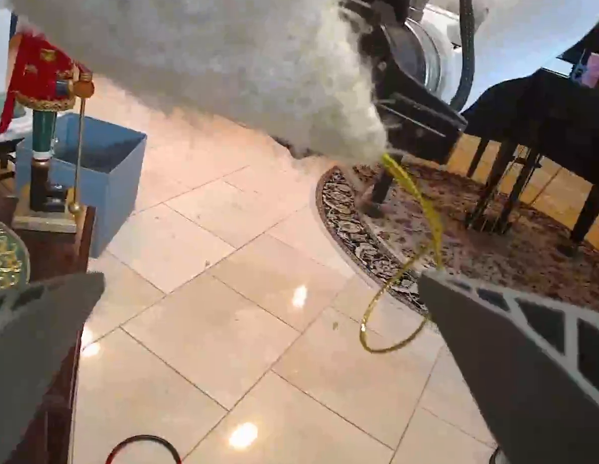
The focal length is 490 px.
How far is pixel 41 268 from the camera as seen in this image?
54.8 centimetres

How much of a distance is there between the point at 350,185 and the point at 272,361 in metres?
1.419

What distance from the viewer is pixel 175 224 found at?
1.924 m

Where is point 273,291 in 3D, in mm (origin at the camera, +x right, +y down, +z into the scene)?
(-84, 219, 1772)

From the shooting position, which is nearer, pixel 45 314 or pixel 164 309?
pixel 45 314

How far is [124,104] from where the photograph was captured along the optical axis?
2839 millimetres

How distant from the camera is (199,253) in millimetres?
1830

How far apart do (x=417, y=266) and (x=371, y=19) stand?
2.059 m

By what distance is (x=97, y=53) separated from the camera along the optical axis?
0.284ft

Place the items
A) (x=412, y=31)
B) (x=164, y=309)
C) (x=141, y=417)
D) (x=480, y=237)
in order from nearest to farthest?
(x=412, y=31) → (x=141, y=417) → (x=164, y=309) → (x=480, y=237)

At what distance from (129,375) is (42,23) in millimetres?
1342

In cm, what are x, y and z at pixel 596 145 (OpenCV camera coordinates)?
(98.6, -26.5, 157.3)

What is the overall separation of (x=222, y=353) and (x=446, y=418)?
68.0 cm

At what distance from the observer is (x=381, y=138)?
0.113m

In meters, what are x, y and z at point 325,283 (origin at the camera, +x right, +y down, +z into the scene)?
(0.105, 0.201, 1.904)

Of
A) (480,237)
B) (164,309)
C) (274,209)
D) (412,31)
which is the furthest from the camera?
(480,237)

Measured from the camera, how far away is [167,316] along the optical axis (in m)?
1.519

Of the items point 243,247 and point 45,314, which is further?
point 243,247

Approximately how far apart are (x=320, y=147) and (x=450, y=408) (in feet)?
5.270

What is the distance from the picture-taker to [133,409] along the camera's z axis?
1.216 m

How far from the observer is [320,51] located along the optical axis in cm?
9.1

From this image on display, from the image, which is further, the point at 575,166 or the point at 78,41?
the point at 575,166

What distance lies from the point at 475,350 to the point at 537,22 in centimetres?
33.2
